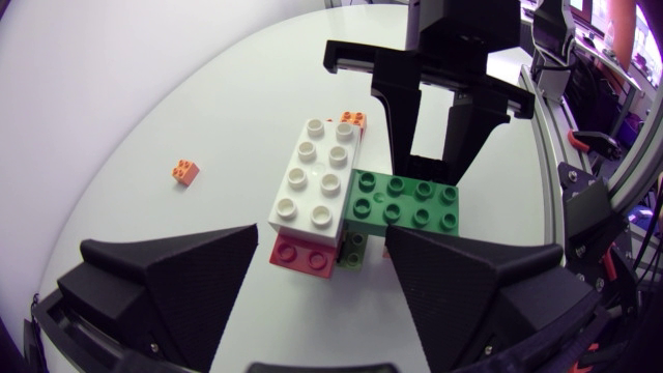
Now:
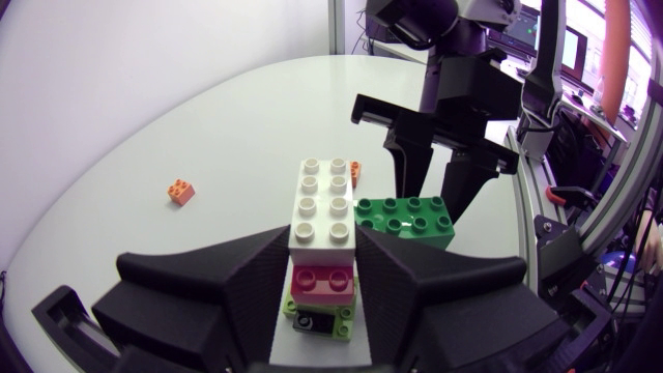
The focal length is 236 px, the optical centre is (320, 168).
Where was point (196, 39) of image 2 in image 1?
[184, 20]
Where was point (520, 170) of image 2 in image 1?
[538, 112]
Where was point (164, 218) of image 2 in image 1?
[170, 201]
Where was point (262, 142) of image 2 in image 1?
[262, 107]
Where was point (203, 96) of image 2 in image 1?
[202, 73]
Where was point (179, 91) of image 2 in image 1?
[177, 73]
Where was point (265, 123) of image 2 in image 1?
[264, 87]
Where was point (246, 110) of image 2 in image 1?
[244, 78]
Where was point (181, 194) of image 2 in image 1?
[185, 174]
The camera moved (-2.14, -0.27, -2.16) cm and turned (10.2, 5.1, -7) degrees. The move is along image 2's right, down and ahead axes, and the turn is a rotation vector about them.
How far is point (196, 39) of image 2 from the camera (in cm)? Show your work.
Match in image 1: (184, 20)
Lens distortion: too large to triangulate
Depth by eye ~ 61.1 cm
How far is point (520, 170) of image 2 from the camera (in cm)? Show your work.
Match in image 1: (538, 112)
Lens distortion: too large to triangulate
Depth by eye ~ 28.2 cm
